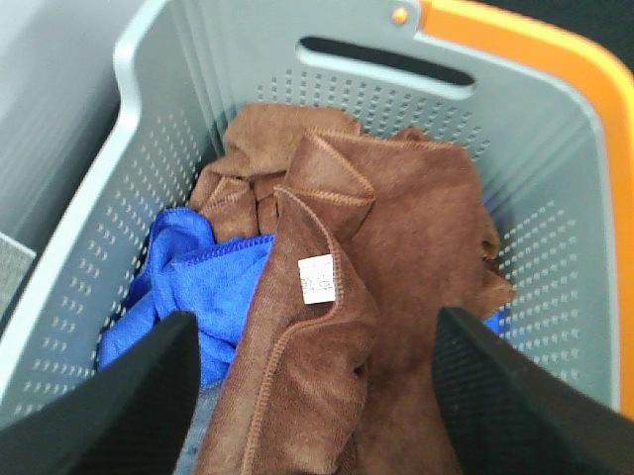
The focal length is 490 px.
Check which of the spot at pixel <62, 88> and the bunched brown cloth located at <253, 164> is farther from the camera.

the spot at pixel <62, 88>

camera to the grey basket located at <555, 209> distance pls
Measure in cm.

29.5 centimeters

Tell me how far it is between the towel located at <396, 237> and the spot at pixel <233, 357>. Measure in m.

0.133 meters

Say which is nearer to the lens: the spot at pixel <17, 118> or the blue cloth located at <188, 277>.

the blue cloth located at <188, 277>

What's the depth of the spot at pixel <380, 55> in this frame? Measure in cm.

32.9 centimeters

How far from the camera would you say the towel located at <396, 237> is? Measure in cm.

33.4 centimeters

